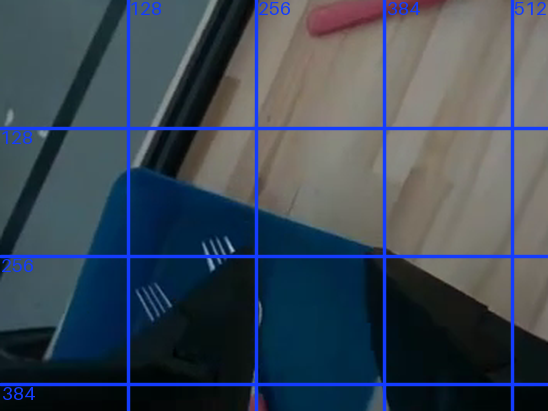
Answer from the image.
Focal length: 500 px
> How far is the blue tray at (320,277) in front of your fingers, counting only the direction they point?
18.1 centimetres ahead.
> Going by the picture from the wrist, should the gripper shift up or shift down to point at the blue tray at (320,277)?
I'd say down.
